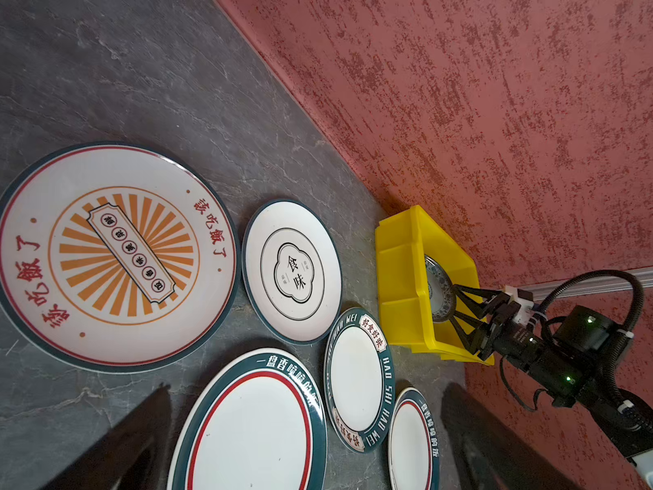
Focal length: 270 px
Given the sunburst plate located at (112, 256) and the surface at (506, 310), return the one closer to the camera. sunburst plate located at (112, 256)
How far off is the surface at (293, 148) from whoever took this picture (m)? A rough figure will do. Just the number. 0.45
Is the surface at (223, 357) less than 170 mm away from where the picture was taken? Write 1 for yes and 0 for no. 0
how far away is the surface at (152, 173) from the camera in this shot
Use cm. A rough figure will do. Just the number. 25
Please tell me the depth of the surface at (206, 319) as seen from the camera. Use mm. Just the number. 253
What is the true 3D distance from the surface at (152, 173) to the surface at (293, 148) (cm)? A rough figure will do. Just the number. 24
